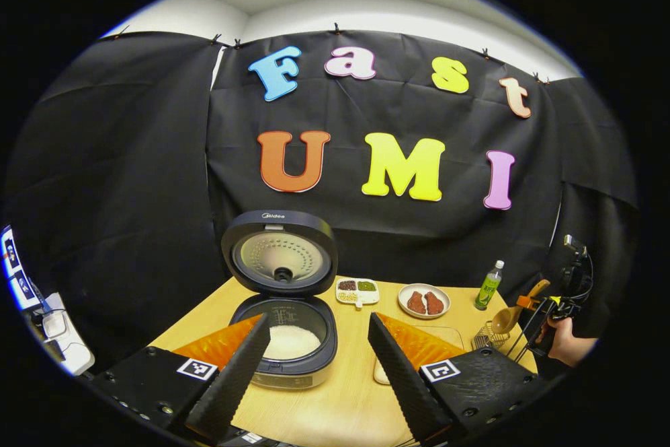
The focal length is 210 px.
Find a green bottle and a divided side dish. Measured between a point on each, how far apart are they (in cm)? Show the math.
Green bottle: at (488, 285), depth ≈ 52.6 cm
Divided side dish: at (357, 291), depth ≈ 69.0 cm
Difference across the image ≈ 42.6 cm
Depth difference = 69.0 - 52.6 = 16.4 cm
Total distance = √(difference across the image² + depth difference²) = √(42.6² + 16.4²) = 45.6 cm
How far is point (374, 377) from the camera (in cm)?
34.8
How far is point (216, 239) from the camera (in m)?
0.991
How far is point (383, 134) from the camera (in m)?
0.758
